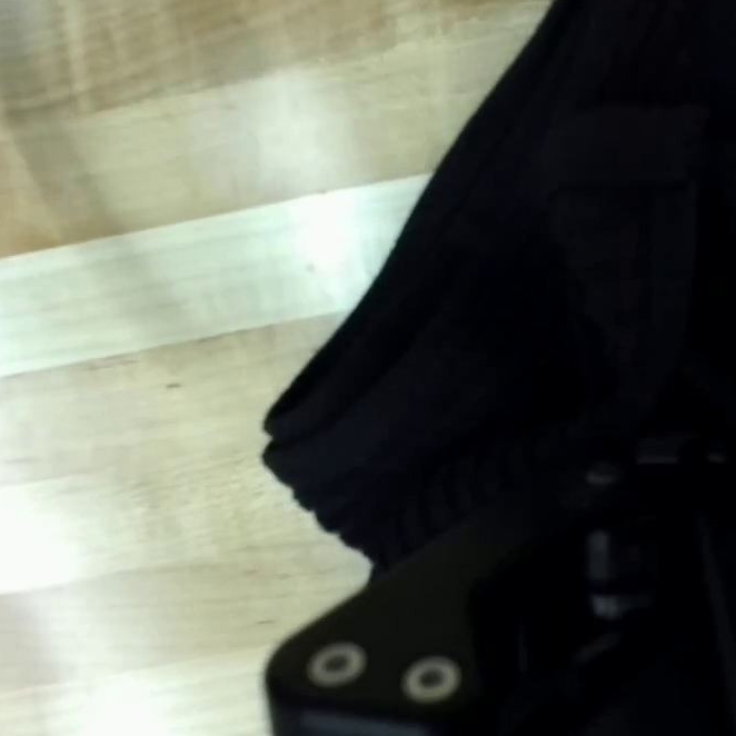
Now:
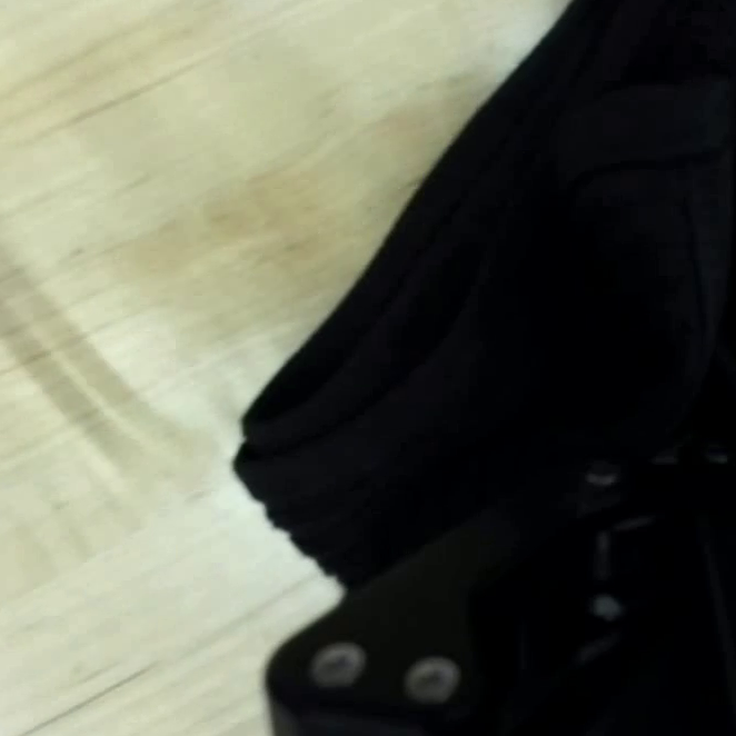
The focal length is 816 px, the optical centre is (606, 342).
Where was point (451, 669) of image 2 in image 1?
on the gripper
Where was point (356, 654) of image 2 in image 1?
on the gripper
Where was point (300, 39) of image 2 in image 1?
out of view
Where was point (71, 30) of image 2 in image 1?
out of view
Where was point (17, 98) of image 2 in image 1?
out of view
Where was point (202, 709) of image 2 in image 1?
out of view
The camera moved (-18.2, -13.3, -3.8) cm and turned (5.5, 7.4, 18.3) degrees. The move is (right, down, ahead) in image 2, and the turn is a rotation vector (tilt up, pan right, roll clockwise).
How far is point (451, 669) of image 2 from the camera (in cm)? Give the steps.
In image 1: it moves with the camera, so can't triangulate
Estimated depth ≈ 8.2 cm
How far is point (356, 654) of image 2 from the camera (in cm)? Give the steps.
In image 1: it moves with the camera, so can't triangulate
Estimated depth ≈ 8.3 cm
